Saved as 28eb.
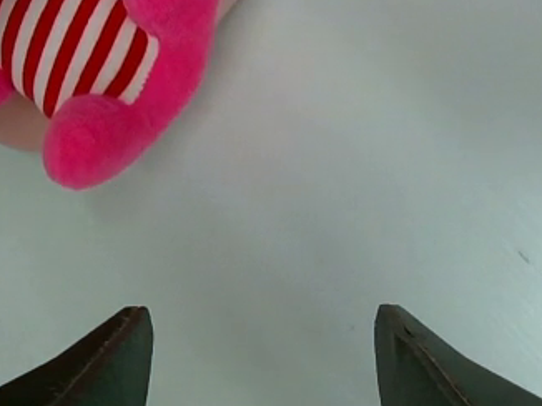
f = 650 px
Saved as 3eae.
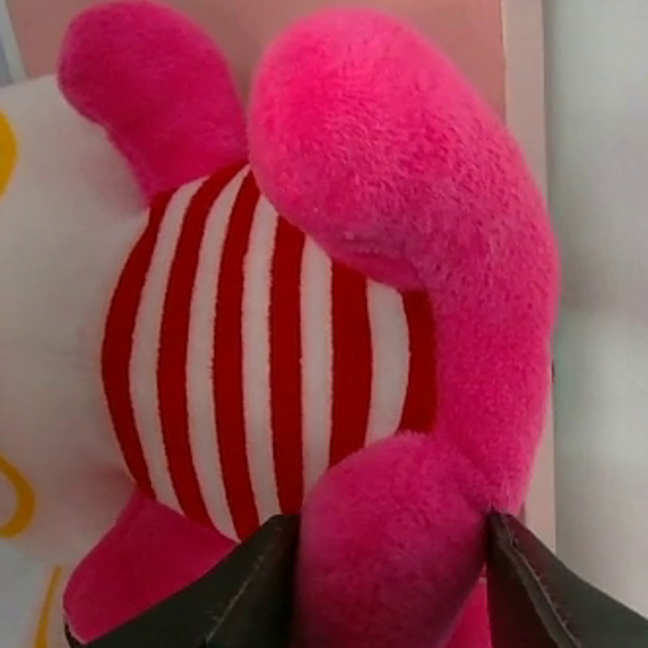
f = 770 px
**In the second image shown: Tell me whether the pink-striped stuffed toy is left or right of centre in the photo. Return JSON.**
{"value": "left"}

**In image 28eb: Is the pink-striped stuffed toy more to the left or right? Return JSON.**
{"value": "left"}

